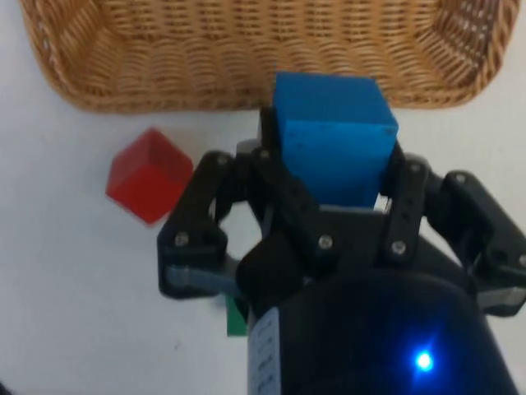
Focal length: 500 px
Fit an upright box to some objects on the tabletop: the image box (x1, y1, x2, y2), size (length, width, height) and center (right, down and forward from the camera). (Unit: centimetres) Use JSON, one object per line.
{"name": "red cube", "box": [106, 128, 193, 225], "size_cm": [4.9, 4.9, 5.1], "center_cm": [-9.3, -2.1, 41.5]}

